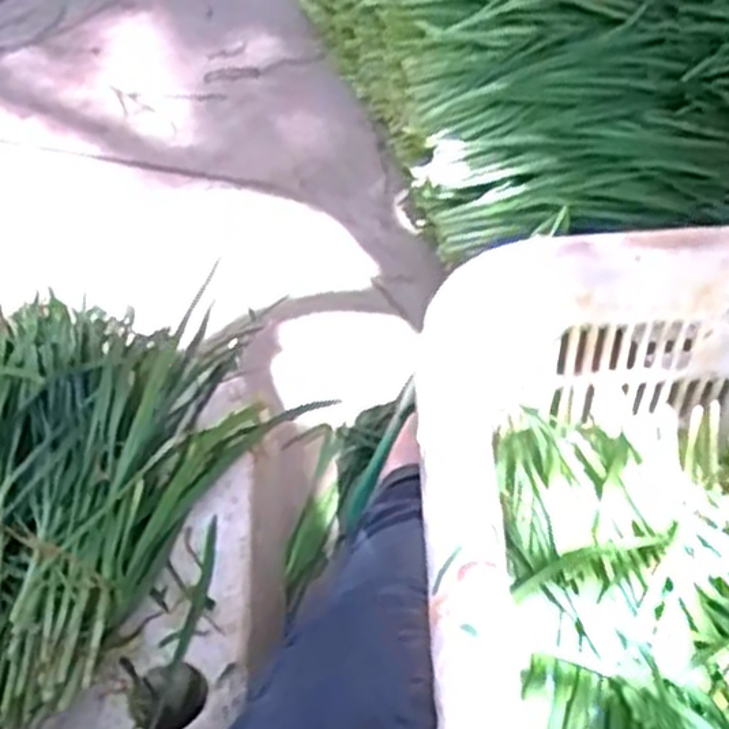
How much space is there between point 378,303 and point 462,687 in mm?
728

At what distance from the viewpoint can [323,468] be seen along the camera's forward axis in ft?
3.038

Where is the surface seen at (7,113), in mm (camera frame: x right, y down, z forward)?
(-447, -307, 1291)

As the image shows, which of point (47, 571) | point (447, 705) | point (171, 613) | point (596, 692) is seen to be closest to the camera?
point (447, 705)

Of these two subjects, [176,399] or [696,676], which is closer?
[696,676]

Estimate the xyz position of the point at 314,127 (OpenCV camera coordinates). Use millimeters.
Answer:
(-62, -285, 1264)

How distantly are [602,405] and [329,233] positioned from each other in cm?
55.3

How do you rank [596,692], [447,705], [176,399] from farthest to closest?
[176,399] → [596,692] → [447,705]

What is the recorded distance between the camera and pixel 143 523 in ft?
2.065

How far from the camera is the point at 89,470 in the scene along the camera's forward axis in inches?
25.43

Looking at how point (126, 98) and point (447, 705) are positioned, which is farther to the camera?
point (126, 98)

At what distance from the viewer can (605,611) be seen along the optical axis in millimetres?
505

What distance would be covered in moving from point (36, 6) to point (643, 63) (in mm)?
857

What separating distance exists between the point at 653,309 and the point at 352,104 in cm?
76.7

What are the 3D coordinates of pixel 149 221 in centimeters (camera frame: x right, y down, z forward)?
(-25.6, -16.5, 120.7)

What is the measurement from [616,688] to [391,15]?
0.886 metres

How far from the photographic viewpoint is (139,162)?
1232 mm

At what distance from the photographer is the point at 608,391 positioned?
0.642 m

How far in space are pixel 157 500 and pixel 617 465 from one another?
30.1 centimetres

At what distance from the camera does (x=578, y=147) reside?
105.1 cm

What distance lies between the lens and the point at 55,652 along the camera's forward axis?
53.6 centimetres

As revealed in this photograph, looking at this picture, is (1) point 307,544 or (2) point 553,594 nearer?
(2) point 553,594

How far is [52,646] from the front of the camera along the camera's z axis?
1.762ft
